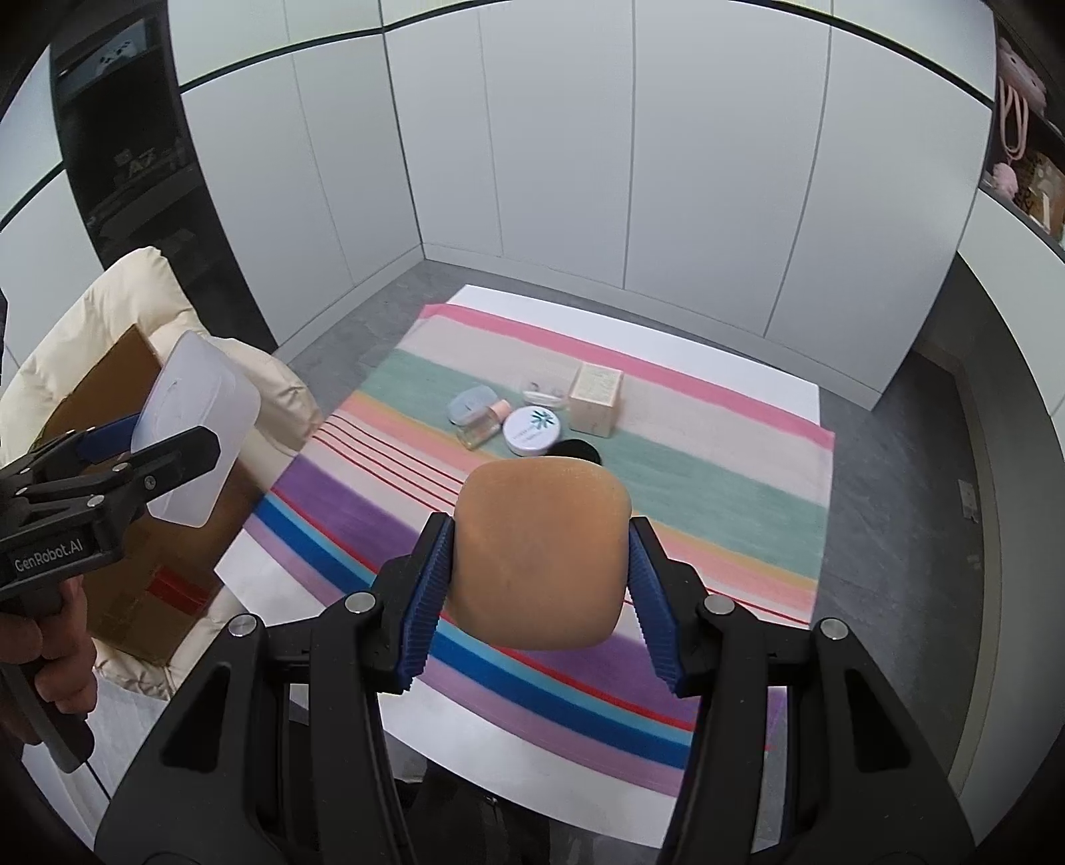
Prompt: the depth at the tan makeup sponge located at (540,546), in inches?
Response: 4.2 inches

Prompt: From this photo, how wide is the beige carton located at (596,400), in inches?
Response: 1.8 inches

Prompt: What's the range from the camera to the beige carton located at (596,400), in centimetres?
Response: 38.0 centimetres

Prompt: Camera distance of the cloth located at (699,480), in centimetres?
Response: 37.3 centimetres

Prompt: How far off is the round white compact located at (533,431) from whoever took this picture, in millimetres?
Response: 404 millimetres

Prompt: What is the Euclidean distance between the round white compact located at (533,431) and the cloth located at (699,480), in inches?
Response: 6.7 inches

